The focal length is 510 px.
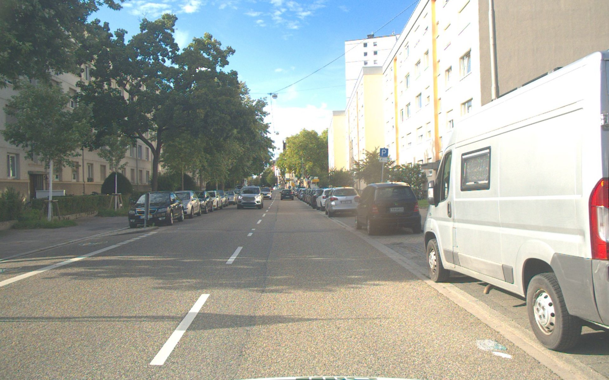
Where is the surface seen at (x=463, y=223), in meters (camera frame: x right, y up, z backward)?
(2.02, -0.46, -6.74)

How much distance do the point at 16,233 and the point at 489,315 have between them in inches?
726

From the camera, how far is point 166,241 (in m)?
14.8

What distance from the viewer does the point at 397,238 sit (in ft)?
49.2

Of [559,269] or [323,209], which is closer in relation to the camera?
[559,269]

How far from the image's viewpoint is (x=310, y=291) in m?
7.57

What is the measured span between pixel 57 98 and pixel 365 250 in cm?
1551

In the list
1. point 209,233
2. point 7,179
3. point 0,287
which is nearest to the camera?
point 0,287

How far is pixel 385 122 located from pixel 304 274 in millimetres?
58167

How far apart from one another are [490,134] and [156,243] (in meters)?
10.5

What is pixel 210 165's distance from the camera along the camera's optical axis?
208 ft

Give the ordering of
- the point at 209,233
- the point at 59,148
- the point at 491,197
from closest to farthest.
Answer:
1. the point at 491,197
2. the point at 209,233
3. the point at 59,148

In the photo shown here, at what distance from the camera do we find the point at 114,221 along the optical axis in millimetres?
26426

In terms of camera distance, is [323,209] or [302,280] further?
[323,209]

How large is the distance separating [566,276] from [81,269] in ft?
27.0

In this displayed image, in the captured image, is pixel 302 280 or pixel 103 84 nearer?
pixel 302 280

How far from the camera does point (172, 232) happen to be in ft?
58.3

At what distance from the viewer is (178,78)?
3612 centimetres

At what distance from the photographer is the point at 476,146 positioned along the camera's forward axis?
21.2 ft

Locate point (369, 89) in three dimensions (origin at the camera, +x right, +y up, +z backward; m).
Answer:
(7.73, 11.97, -65.88)

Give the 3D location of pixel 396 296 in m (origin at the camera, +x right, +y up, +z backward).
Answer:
(1.22, -1.46, -7.16)

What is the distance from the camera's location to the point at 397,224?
15653 millimetres

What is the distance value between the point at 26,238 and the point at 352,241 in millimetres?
11185
